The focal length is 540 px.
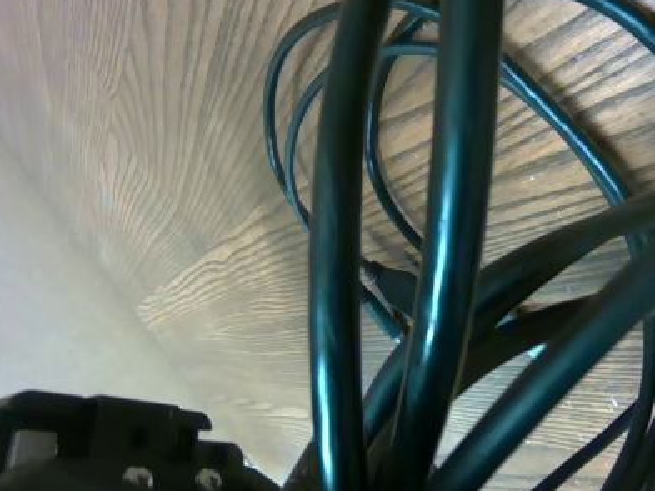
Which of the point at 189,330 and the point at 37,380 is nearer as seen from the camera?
the point at 189,330

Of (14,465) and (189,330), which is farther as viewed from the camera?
(189,330)

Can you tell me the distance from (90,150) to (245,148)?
295mm

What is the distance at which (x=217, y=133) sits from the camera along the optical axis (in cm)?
30.7

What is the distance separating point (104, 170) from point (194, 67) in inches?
11.28

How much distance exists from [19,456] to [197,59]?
20.0 cm

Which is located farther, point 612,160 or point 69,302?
point 69,302

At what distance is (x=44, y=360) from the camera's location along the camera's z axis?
2.717ft

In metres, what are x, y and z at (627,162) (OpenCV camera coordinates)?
(0.079, -0.022, 0.135)

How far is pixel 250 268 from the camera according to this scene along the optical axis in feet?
1.258

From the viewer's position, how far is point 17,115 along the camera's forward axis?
691mm

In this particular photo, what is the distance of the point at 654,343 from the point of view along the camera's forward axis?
14.7 cm

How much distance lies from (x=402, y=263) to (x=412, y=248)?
0.043ft

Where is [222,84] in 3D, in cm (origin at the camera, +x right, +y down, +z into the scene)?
(-5.0, -7.9, 27.2)

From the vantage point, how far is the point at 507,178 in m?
0.169

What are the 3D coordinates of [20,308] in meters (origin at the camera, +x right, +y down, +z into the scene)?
(-0.444, 0.093, 0.832)

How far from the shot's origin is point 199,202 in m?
0.387

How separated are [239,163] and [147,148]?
0.131 meters

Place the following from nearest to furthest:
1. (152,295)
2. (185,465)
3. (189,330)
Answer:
1. (185,465)
2. (189,330)
3. (152,295)

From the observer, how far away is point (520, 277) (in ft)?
0.251

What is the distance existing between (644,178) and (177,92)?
0.840 ft

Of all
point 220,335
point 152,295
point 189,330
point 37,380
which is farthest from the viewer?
point 37,380

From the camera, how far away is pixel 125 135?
0.429 m
